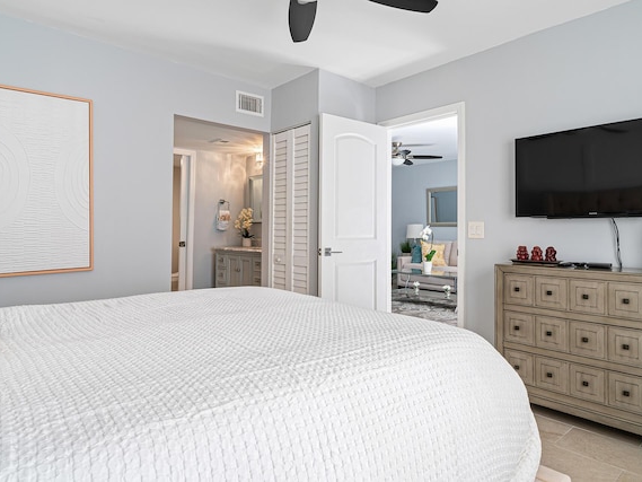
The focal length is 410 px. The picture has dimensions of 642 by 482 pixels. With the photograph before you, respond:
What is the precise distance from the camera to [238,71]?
3727 millimetres

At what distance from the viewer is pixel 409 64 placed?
11.5 feet

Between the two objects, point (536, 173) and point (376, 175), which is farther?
point (376, 175)

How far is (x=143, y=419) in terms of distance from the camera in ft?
2.28

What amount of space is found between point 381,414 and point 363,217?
2.95 meters

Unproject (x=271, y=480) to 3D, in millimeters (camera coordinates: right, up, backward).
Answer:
(-84, -409, -705)

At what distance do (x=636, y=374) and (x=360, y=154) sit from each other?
2556 mm

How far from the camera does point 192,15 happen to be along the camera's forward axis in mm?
2759

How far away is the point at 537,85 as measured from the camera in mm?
2880

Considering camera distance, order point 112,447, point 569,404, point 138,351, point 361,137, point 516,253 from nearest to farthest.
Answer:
point 112,447 → point 138,351 → point 569,404 → point 516,253 → point 361,137

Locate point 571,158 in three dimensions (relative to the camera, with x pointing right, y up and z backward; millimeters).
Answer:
(1624, 534, -2624)

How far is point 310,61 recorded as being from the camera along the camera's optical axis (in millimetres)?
3485

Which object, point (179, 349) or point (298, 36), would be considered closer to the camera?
point (179, 349)

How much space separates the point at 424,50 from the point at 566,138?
50.3 inches

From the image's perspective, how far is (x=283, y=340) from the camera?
3.76 ft

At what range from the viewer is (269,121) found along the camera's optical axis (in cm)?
415

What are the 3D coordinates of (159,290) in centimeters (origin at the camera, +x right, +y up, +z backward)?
(-134, -41, -344)

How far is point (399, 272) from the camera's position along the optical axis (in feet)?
21.8

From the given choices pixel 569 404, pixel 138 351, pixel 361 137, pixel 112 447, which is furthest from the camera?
pixel 361 137

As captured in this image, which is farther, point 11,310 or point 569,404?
point 569,404

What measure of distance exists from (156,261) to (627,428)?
3.38m

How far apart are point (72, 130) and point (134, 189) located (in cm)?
58

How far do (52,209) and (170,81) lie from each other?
4.64 ft
